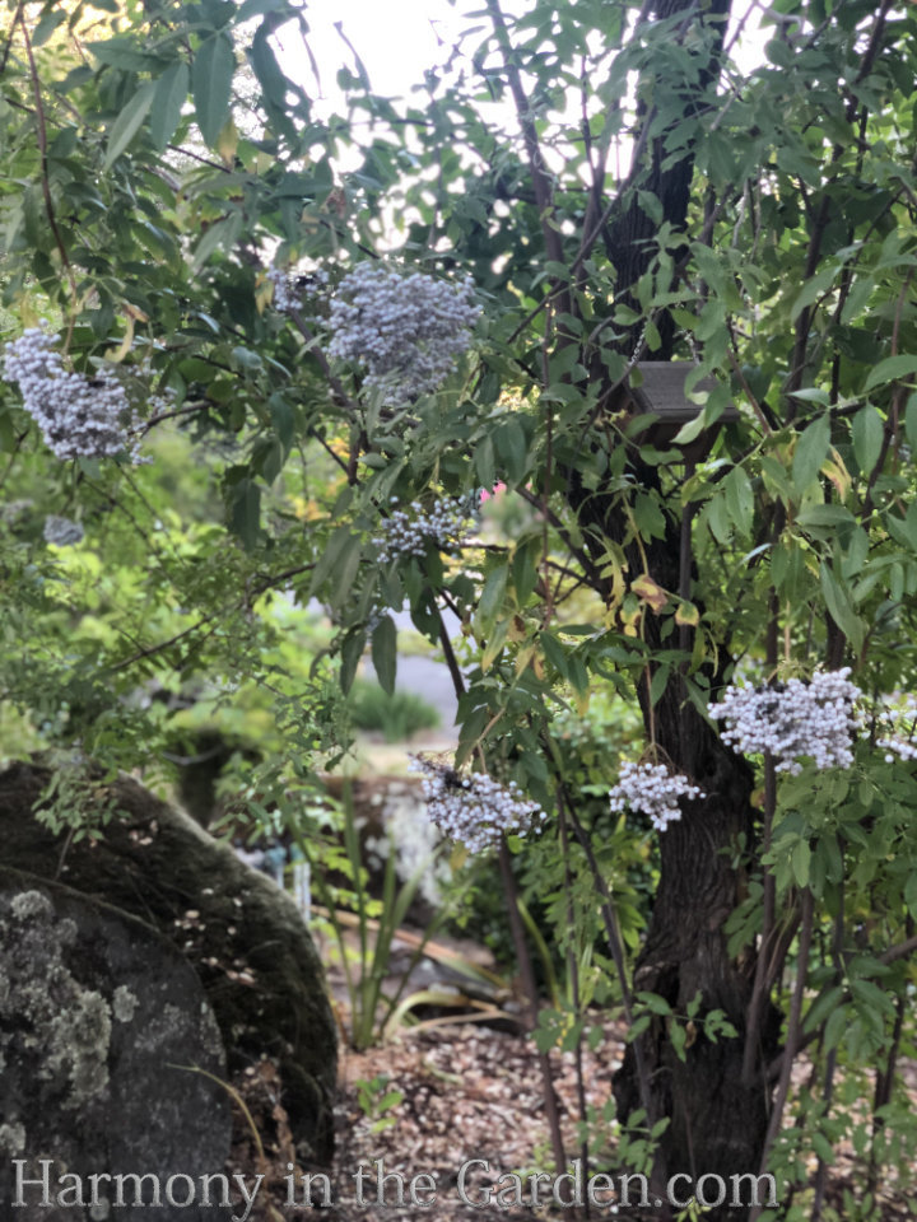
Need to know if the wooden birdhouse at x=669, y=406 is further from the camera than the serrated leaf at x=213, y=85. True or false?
True

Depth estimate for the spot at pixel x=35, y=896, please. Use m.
2.415 metres

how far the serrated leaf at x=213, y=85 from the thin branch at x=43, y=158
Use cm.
30.7 centimetres

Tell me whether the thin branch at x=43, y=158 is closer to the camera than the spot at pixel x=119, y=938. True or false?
True

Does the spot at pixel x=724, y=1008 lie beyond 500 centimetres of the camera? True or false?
False

